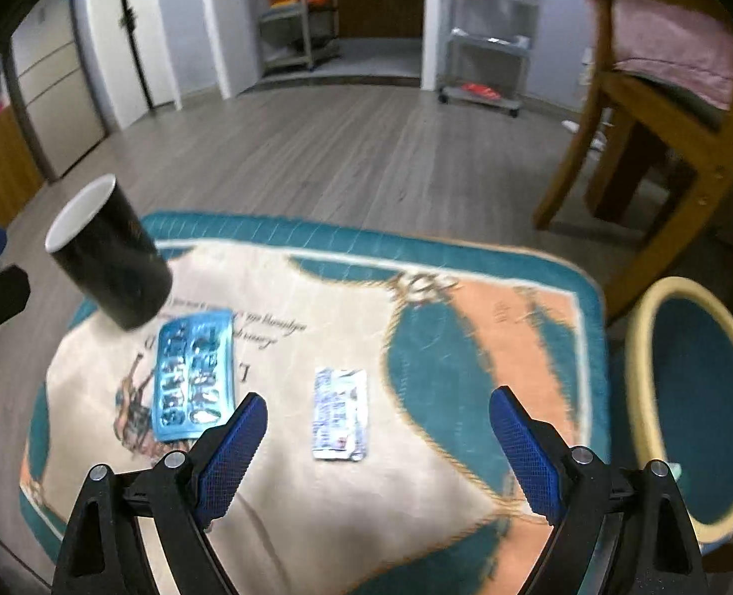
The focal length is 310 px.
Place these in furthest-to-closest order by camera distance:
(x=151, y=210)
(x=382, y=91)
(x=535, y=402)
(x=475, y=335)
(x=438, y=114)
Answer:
(x=382, y=91) → (x=438, y=114) → (x=151, y=210) → (x=475, y=335) → (x=535, y=402)

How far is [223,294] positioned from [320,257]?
8.7 centimetres

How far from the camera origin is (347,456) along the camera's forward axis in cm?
16.4

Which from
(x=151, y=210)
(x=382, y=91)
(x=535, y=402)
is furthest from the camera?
(x=382, y=91)

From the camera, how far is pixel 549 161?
807 millimetres

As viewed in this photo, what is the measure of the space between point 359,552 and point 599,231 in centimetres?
83.1

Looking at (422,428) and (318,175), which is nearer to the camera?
(422,428)

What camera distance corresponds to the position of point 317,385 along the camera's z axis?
19.2 centimetres

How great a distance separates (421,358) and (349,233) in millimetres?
124

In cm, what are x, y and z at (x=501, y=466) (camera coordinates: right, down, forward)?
(8.0, 10.0, 15.0)

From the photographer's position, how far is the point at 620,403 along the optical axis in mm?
156

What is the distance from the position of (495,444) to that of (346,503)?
0.095 m

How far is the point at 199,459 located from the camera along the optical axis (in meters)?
0.069

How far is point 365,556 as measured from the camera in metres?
0.127

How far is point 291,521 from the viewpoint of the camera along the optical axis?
141 mm

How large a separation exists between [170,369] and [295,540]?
0.483 feet

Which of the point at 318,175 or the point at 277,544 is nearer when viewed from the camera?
the point at 277,544

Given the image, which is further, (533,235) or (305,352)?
(533,235)

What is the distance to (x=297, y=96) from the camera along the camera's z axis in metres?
1.220

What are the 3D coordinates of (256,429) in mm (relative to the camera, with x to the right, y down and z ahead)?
(-41, 48, 101)

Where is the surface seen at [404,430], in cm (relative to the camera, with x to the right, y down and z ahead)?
(2.3, 8.0, 17.2)

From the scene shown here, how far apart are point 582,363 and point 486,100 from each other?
1271 millimetres

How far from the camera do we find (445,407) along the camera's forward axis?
178 mm
